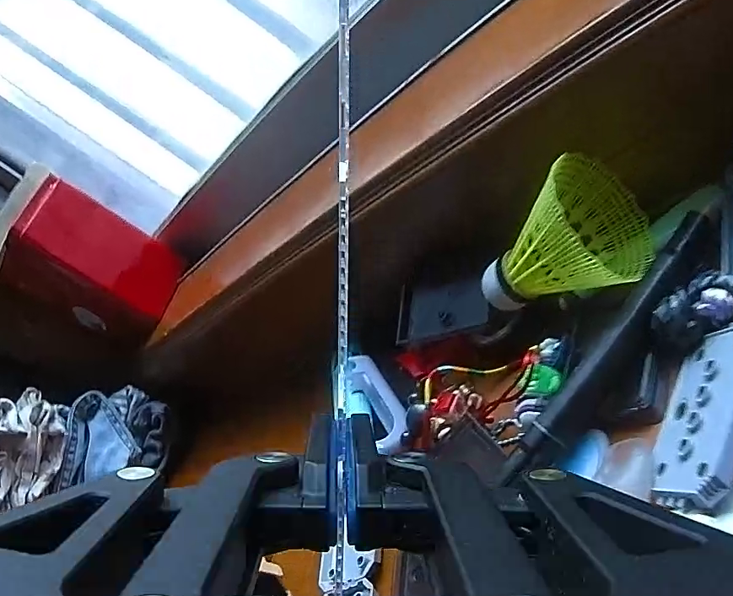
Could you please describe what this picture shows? A black gripper points into a cluttered wooden drawer or compartment holding assorted small items, with folded fabric and a red box-like object off to the left.
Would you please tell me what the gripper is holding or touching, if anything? The gripper's jaws appear to be closed together, with no object clearly held between them.
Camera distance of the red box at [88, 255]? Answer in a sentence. The image puts the red box at [88, 255] at a depth of 62.5 centimeters.
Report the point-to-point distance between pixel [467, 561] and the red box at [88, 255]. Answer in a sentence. The vector from pixel [467, 561] to the red box at [88, 255] has a length of 64.1 centimeters.
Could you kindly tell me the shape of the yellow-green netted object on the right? A cone that flares outward
